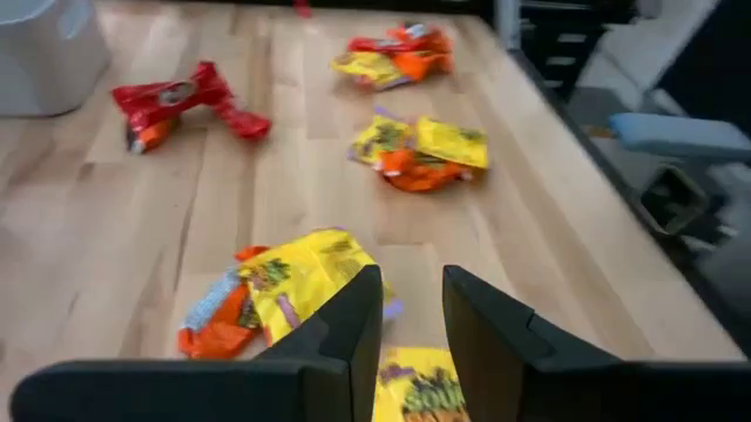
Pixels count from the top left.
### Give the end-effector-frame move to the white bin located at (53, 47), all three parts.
left: 26.8 cm; up: 7.8 cm; forward: 22.7 cm

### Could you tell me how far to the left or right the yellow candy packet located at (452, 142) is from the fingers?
right: 5.6 cm

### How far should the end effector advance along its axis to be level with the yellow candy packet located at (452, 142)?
around 25.3 cm

